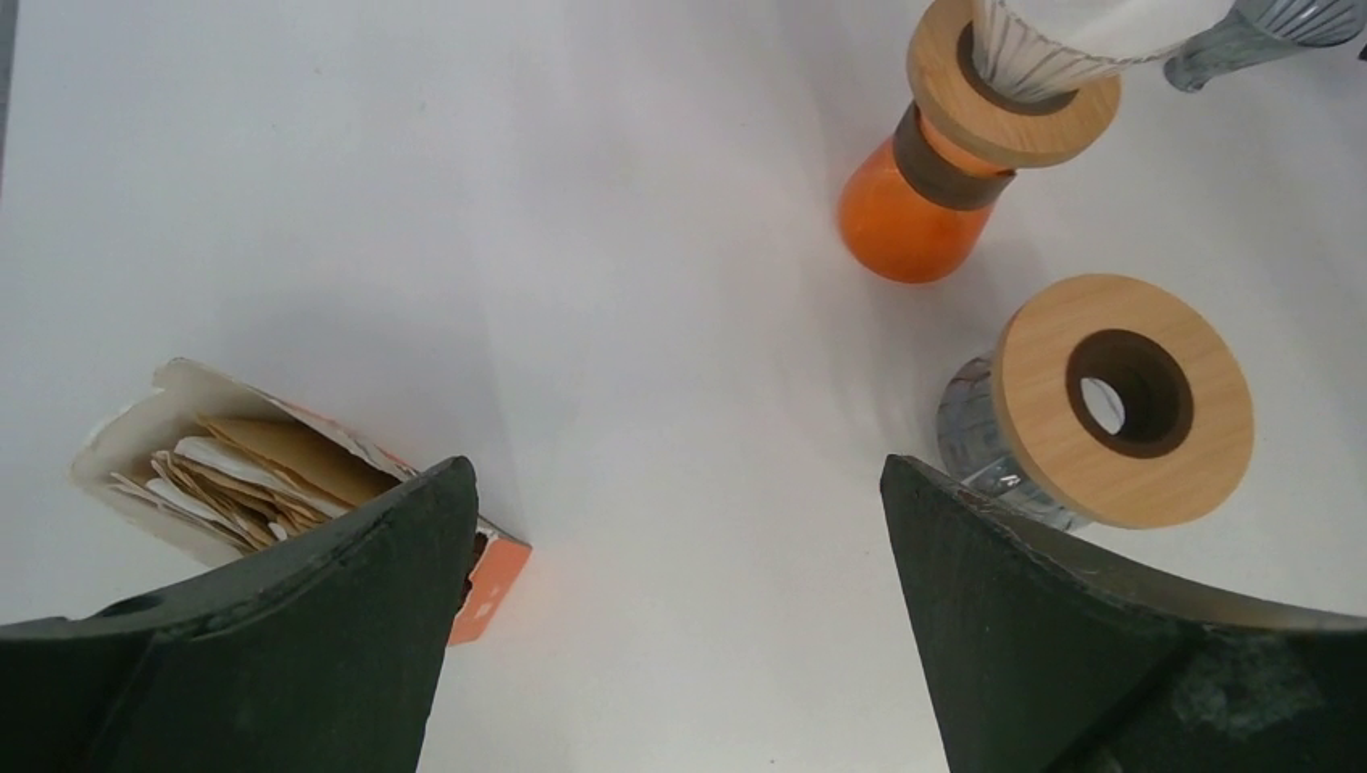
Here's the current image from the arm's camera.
> For my lab report, what is the width of the round light wooden collar at (1146, 475)?
It's about 0.119 m across.
> At what distance from the camera does the round light wooden collar at (1146, 475) appear?
0.300 m or so.
